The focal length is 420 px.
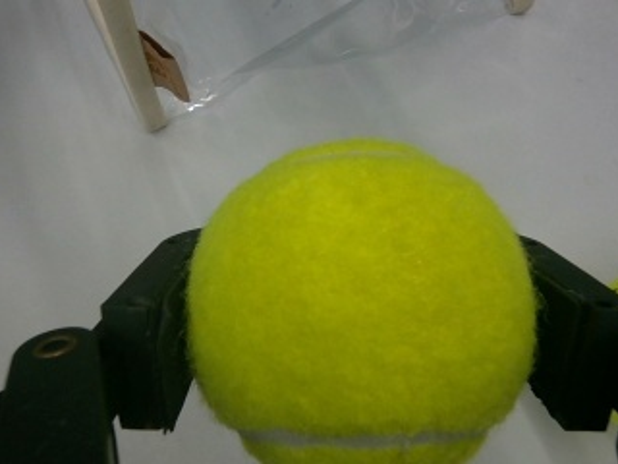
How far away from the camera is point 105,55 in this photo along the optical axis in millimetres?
223

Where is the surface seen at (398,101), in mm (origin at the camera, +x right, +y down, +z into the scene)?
(48, -70, 223)

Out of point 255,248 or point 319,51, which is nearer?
point 255,248

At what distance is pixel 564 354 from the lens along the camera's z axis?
71 millimetres

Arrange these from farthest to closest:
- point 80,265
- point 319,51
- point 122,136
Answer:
point 319,51
point 122,136
point 80,265

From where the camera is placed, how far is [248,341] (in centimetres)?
6.1

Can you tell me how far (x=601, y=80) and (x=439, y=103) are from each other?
98 millimetres

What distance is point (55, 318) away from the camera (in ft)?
0.585

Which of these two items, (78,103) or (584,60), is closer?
(78,103)

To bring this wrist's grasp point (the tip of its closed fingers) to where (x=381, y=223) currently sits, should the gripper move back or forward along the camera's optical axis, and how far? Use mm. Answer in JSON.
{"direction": "back", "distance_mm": 52}

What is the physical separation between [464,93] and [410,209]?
0.194 meters

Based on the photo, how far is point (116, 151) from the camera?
205 mm

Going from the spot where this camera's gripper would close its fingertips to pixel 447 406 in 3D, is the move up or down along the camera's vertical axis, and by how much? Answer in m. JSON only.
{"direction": "down", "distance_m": 0.018}

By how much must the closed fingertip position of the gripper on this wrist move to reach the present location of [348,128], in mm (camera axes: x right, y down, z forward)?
(11, -60, 104)

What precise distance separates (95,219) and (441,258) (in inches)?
7.01

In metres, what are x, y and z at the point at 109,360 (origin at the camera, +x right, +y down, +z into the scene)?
(-0.032, 0.021, 0.068)

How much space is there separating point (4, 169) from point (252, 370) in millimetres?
201

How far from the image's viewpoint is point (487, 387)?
6.1 cm

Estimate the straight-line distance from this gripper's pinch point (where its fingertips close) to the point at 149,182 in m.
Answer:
0.127

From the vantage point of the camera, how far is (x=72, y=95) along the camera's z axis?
0.703ft

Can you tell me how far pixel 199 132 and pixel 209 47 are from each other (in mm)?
53

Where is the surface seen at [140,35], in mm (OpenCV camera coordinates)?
(-63, -73, 156)

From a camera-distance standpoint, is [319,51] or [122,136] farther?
[319,51]

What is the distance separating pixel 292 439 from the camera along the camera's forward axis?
60mm

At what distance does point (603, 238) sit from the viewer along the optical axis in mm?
203

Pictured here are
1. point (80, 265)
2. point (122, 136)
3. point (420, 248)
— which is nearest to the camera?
point (420, 248)

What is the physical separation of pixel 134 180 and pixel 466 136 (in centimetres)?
16.9
